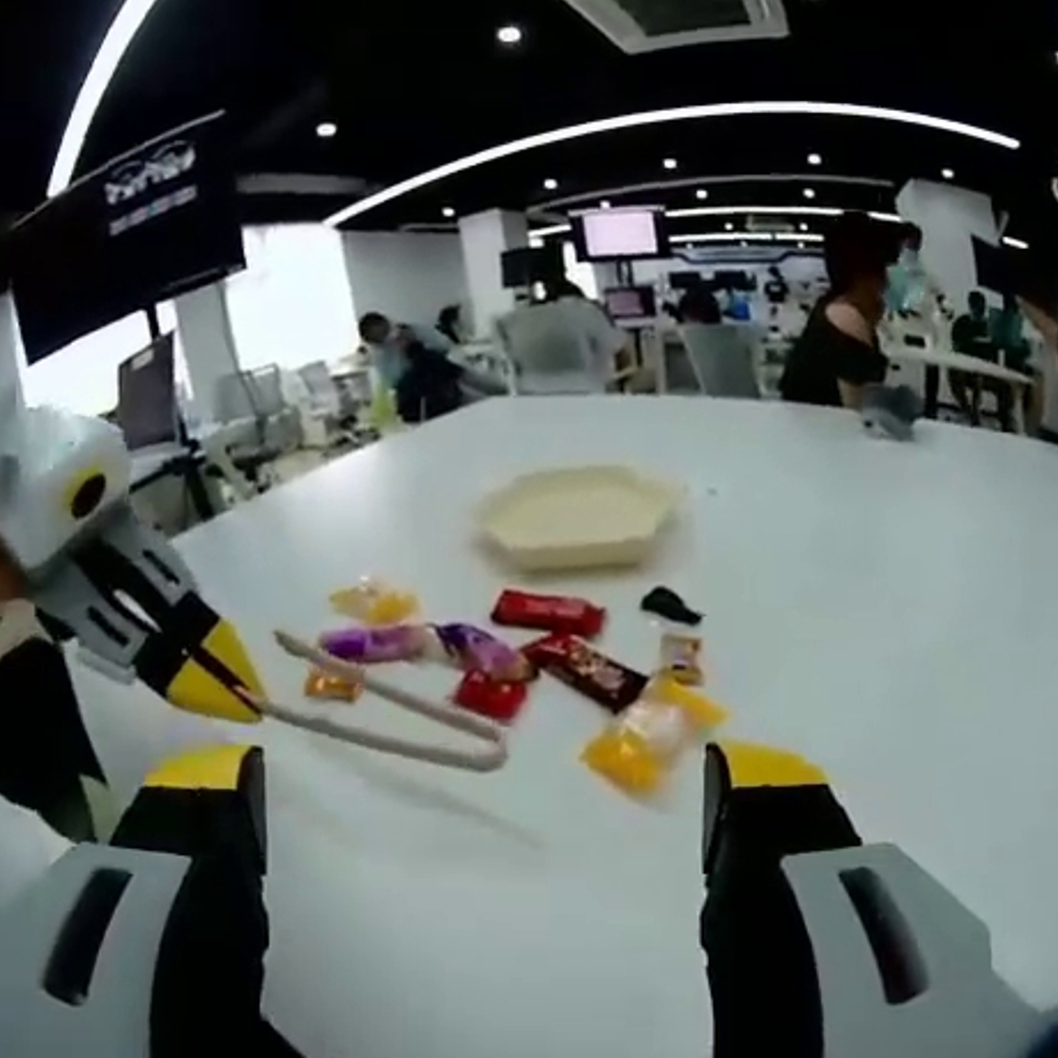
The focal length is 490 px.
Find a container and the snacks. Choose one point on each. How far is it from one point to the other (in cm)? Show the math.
Container: at (578, 516), depth ≈ 50.9 cm
Snacks: at (548, 615), depth ≈ 34.8 cm
Offset across the image ≈ 9.1 cm
Depth offset = 50.9 - 34.8 = 16.1 cm
Straight-line distance = sqrt(offset across the image^2 + depth offset^2) = sqrt(9.1^2 + 16.1^2) = 18.5 cm
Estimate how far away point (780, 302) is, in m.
4.752
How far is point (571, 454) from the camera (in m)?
0.741
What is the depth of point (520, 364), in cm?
210.9
